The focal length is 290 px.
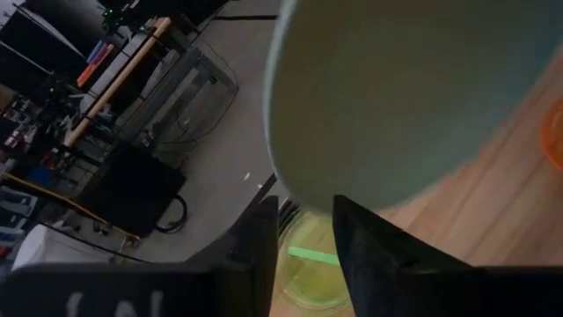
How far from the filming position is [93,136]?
2.503 metres

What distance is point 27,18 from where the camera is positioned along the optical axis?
2696 millimetres

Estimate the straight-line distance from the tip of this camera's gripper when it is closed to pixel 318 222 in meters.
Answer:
0.330

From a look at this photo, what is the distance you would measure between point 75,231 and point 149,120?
166.4cm

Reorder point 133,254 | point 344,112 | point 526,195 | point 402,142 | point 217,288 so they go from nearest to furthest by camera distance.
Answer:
1. point 217,288
2. point 344,112
3. point 402,142
4. point 526,195
5. point 133,254

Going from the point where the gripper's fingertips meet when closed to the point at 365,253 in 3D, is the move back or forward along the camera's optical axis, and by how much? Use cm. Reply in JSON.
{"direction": "back", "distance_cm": 3.5}

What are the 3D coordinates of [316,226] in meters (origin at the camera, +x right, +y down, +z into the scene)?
(0.049, 0.098, 0.428)

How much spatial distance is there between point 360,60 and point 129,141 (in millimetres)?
2689

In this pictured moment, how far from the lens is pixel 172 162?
267.3 cm

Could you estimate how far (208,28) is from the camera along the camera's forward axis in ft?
14.857

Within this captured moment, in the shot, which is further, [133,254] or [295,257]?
[133,254]

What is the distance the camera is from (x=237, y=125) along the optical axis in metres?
2.461

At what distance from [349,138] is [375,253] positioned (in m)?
0.108

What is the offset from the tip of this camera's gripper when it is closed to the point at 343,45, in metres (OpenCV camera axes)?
(0.018, -0.073, 0.023)

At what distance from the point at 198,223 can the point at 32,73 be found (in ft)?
7.435

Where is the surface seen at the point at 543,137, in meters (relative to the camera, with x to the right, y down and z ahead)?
(0.281, -0.025, 0.305)

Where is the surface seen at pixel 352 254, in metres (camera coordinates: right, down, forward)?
(0.020, 0.027, 0.084)

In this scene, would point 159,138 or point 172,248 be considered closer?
point 172,248

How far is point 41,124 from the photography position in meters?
2.404

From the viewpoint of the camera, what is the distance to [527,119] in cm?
33.1

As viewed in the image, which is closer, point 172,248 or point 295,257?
point 295,257

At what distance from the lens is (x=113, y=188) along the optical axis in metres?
2.102

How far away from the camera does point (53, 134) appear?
244.7cm

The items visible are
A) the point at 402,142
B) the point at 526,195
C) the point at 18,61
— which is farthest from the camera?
the point at 18,61

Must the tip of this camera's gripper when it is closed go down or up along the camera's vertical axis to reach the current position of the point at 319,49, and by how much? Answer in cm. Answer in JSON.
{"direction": "up", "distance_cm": 6.8}

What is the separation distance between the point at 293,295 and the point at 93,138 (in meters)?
2.749

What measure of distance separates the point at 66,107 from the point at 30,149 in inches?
17.12
